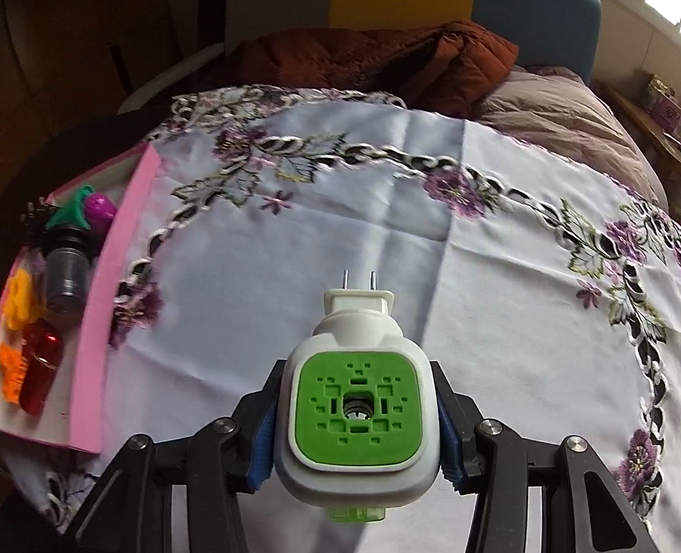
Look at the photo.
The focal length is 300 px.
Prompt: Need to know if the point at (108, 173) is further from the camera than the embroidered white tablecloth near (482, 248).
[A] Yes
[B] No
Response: [A]

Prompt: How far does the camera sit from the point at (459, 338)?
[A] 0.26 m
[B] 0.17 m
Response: [B]

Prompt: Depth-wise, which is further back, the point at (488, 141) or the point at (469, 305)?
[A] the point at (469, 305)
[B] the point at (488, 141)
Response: [B]

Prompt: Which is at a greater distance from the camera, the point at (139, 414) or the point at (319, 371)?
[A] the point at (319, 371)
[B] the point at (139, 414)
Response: [B]

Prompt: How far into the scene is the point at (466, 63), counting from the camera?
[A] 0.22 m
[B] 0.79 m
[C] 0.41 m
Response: [C]

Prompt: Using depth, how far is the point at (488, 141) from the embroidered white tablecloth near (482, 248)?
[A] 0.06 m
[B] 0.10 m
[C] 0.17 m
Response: [C]

